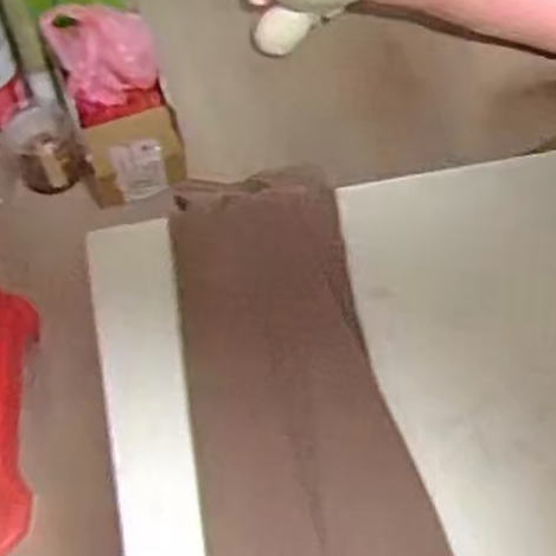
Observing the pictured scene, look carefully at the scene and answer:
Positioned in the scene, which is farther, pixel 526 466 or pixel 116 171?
pixel 116 171

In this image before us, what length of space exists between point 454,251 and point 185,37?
0.819m

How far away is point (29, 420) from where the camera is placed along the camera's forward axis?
3.609ft

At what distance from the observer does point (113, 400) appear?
21.61 inches

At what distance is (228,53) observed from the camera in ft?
4.252

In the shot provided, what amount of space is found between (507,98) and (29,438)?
837 mm

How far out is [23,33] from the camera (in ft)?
3.596

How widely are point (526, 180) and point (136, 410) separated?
0.320 meters

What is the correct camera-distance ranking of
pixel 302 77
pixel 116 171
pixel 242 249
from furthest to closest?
1. pixel 302 77
2. pixel 116 171
3. pixel 242 249

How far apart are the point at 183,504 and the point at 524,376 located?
0.232m

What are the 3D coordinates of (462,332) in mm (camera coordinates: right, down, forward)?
(122, 36, 572)

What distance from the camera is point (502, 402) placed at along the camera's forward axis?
1.822ft

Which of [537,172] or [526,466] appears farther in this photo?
[537,172]

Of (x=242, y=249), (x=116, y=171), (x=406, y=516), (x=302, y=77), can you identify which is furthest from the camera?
(x=302, y=77)

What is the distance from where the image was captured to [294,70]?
4.329 ft

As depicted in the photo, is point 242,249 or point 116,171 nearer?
point 242,249

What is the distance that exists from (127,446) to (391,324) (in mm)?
188

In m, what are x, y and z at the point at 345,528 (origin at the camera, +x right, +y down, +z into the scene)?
(0.041, 0.152, 0.521)

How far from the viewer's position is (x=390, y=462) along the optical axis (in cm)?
54.4

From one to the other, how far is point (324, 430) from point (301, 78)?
866mm

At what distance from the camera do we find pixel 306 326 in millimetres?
575

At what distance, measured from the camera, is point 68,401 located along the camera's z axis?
112.5 centimetres

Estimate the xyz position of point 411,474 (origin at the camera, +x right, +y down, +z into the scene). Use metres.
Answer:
(0.084, 0.123, 0.539)
